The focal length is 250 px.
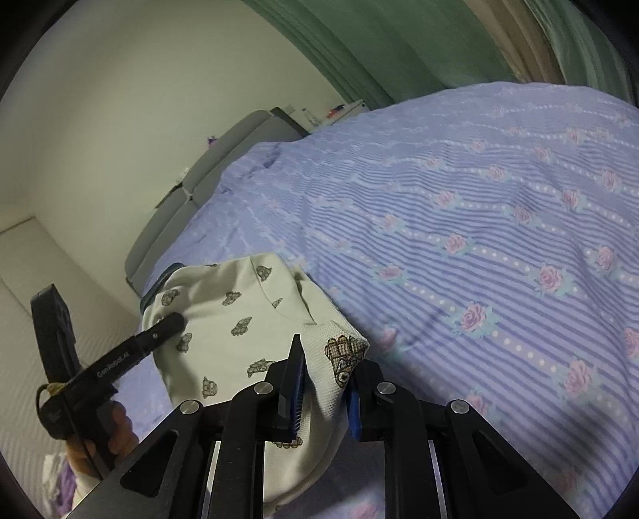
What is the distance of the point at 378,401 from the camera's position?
0.071 m

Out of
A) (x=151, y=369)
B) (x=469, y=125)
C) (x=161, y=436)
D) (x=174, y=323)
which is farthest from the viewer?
(x=151, y=369)

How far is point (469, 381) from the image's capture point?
0.118 m

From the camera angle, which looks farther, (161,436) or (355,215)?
(355,215)

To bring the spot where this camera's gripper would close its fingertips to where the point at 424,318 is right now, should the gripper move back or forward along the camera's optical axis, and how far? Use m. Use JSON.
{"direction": "forward", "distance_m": 0.034}

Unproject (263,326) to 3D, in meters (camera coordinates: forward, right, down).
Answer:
(0.180, -0.044, 0.039)

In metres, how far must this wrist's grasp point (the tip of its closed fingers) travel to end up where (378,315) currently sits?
0.075

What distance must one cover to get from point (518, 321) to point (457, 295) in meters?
0.050

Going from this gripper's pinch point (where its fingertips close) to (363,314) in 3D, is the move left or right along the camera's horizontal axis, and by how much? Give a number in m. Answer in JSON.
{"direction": "right", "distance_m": 0.032}

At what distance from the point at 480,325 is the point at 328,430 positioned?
11.4 cm

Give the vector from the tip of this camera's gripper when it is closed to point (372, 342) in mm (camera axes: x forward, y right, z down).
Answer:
(50, 36, 14)

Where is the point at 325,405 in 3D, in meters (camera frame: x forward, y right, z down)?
(0.086, 0.001, 0.050)

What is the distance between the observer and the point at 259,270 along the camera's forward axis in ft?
0.768

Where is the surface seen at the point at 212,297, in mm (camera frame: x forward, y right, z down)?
(226, -108, 22)

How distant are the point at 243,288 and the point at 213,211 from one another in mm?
1195

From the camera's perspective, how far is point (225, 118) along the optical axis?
1607mm

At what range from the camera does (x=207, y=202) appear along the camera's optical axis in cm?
144.7

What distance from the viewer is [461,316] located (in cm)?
14.6

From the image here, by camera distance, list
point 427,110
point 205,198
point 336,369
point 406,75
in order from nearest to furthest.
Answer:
point 336,369
point 427,110
point 406,75
point 205,198

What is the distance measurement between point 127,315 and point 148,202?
1.122m

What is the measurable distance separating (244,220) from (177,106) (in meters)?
1.775

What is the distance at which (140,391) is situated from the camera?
1.477 feet

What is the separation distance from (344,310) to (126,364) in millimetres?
185

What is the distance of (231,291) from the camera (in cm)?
23.0

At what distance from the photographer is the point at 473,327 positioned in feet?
0.445

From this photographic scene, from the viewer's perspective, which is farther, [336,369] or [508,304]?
[508,304]

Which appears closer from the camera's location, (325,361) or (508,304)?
(325,361)
